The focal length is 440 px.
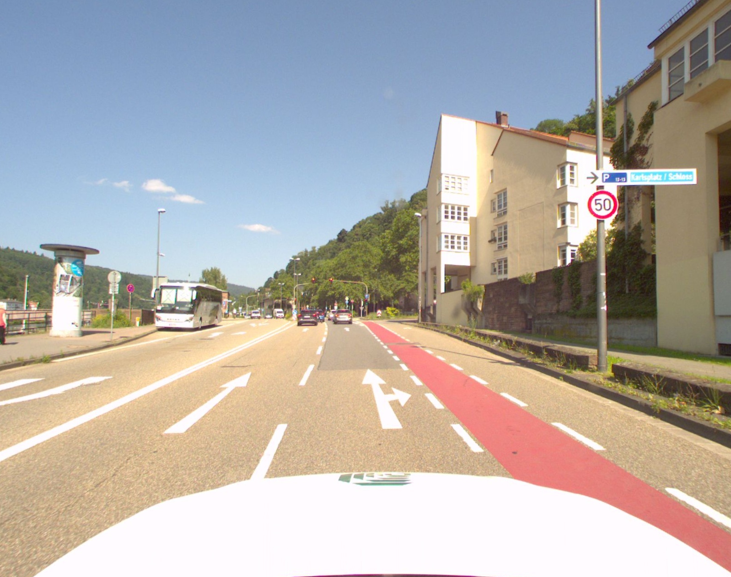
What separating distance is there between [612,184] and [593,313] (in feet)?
28.3

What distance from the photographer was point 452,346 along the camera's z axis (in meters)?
17.0

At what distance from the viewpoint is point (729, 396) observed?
525 cm

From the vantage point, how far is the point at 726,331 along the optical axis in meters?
11.0

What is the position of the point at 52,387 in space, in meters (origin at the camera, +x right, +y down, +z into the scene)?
(-6.45, 2.02, 9.13)

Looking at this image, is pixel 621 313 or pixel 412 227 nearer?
pixel 621 313

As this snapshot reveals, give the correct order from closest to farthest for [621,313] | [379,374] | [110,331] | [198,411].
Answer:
[198,411]
[379,374]
[621,313]
[110,331]

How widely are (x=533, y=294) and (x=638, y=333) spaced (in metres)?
8.62

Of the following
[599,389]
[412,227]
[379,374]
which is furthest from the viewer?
[412,227]

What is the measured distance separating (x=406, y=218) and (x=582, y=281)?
61.4m

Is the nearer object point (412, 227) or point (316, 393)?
point (316, 393)

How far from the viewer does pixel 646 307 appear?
1369cm

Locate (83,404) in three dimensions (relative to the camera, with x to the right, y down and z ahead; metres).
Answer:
(-4.60, 1.88, 7.21)

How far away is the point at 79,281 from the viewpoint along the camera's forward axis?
2151cm

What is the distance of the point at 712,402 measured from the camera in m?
5.47

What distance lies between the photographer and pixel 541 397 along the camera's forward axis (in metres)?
7.13

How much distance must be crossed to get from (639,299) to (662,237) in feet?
8.34

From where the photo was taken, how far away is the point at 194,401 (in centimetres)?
732

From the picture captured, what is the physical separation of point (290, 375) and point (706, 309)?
10.7 meters

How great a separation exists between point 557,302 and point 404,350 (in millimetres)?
9089

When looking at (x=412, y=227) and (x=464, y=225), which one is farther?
(x=412, y=227)

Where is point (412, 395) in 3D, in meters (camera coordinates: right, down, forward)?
(0.80, 1.81, 7.50)

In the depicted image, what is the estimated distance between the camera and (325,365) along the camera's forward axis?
11686mm
